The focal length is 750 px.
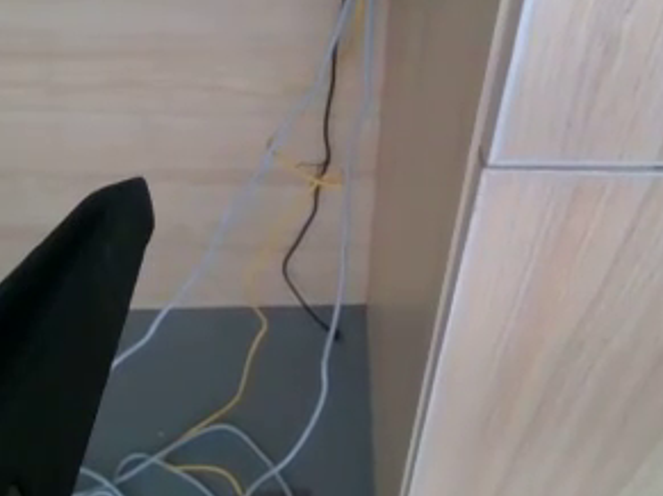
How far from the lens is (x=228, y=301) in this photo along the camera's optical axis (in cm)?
142.5

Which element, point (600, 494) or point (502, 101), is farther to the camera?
point (600, 494)

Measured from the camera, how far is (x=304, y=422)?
1293mm

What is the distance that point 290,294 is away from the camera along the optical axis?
55.53 inches

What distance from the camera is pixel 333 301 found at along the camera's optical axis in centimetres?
141.1

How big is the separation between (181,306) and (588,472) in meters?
0.889

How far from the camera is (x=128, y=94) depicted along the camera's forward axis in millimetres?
1068

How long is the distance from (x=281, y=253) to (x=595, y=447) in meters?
0.728

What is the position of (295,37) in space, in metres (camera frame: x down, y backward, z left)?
(-0.275, -0.989, 0.045)

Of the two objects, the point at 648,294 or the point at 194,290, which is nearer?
the point at 648,294

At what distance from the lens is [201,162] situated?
1163 mm

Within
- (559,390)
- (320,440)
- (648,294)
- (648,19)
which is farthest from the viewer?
(320,440)

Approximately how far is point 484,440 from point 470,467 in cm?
6.2

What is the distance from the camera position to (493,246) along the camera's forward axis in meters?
0.489

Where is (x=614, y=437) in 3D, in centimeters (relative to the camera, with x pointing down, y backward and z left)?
(17.9, -68.3, -26.4)

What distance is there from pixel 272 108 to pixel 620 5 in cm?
76.7

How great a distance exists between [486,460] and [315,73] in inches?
22.34

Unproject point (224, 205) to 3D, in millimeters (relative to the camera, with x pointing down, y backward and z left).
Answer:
(-65, -1232, 169)

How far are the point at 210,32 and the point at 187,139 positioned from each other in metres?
0.191

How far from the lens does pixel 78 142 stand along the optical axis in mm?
1136

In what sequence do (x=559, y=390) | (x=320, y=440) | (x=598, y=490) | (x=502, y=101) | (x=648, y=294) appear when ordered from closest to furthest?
(x=502, y=101)
(x=648, y=294)
(x=559, y=390)
(x=598, y=490)
(x=320, y=440)

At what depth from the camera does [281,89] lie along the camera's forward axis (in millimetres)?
1055

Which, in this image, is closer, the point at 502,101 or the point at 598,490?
the point at 502,101
